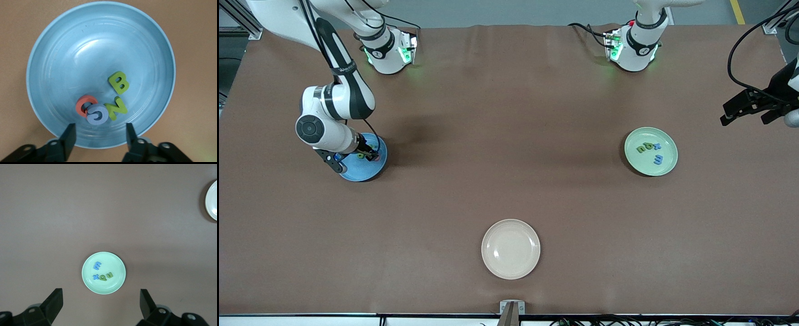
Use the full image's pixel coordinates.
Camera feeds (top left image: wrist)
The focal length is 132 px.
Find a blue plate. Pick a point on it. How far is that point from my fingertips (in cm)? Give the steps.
Where the fingertips would meet: at (100, 129), depth: about 16.4 cm
Blue plate: at (67, 50), depth: about 16.9 cm
Ahead = object depth - fingertip depth = 16.9 - 16.4 = 0.5 cm
Right of the fingertips: about -4.2 cm
Down from the fingertips: about -10.0 cm
Total distance = sqrt(ahead^2 + right^2 + down^2) = sqrt(0.5^2 + (-4.2)^2 + (-10.0)^2) = 10.9 cm
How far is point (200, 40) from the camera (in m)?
0.22
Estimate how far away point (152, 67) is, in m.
0.20
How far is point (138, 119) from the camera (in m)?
0.21
